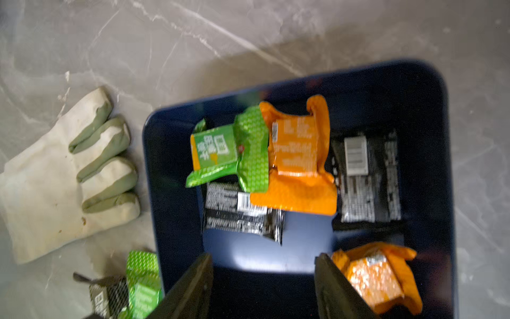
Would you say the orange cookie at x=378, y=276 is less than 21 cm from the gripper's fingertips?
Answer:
yep
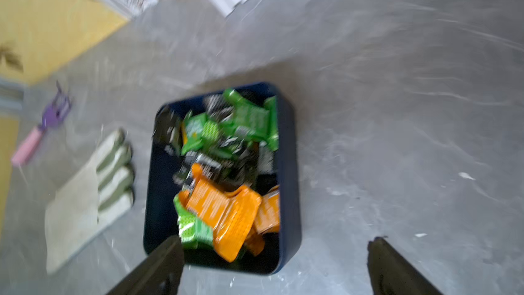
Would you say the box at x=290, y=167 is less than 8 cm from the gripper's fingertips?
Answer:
nope
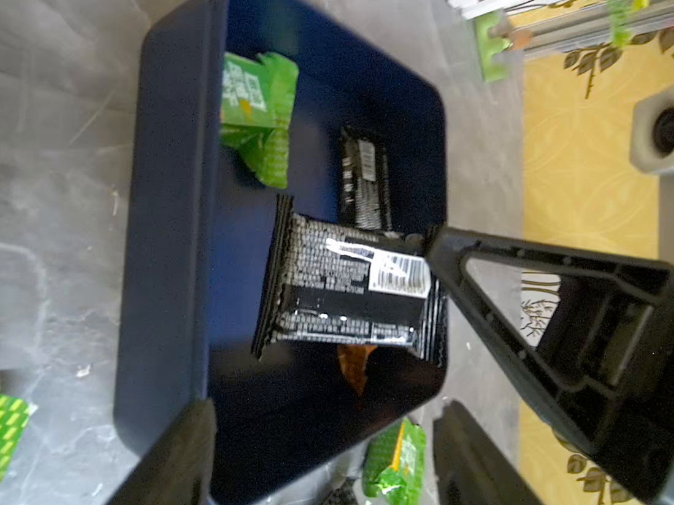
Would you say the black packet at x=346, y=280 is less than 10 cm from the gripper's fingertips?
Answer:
yep
